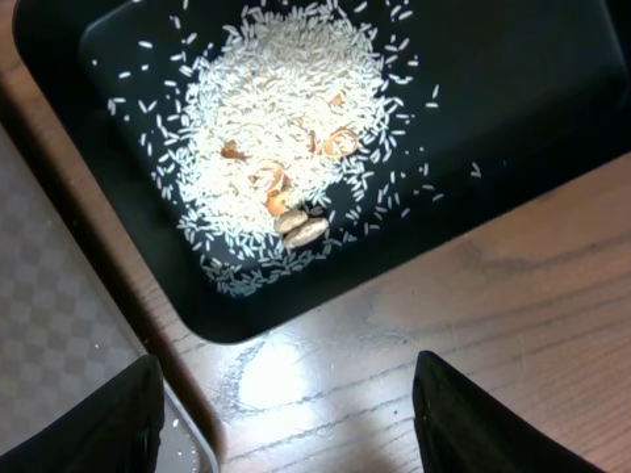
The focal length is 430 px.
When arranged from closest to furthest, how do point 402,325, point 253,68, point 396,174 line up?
1. point 253,68
2. point 396,174
3. point 402,325

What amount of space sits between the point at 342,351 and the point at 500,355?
9.6cm

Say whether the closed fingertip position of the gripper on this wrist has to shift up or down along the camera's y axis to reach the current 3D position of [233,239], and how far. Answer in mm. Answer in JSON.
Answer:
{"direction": "up", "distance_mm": 33}

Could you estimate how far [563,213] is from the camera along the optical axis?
0.827 ft

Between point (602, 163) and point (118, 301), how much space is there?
0.261 meters

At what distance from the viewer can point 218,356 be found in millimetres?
258

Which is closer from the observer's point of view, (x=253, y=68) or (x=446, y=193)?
(x=253, y=68)

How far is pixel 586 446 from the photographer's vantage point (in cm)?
28.8

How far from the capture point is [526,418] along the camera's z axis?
28.1 centimetres

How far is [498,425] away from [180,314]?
0.167 m

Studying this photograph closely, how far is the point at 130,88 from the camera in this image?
21.6cm

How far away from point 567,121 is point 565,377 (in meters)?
0.155

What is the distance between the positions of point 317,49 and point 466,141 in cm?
9.3

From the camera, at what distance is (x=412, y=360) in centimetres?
26.6

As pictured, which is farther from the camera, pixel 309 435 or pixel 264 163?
pixel 309 435

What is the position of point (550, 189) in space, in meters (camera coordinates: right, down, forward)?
(0.107, -0.022, 0.205)

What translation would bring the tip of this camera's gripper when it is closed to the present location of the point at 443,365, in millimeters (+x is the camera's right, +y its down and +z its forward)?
(33, -9, -8)

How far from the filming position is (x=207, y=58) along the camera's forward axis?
0.215 m

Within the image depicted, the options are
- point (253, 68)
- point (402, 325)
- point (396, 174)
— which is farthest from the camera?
point (402, 325)

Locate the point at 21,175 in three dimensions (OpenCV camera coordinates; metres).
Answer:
(-0.163, -0.034, 0.222)

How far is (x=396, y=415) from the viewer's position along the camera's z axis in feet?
0.900

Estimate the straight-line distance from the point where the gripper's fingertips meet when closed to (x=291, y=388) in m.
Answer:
0.181

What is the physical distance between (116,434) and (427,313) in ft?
0.708

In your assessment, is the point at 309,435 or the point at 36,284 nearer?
the point at 36,284

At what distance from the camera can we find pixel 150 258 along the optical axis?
0.658ft

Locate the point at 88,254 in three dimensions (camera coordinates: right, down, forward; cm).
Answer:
(-13.2, 1.0, 23.7)

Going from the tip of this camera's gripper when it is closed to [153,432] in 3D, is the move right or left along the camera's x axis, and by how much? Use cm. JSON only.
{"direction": "left", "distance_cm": 2.6}
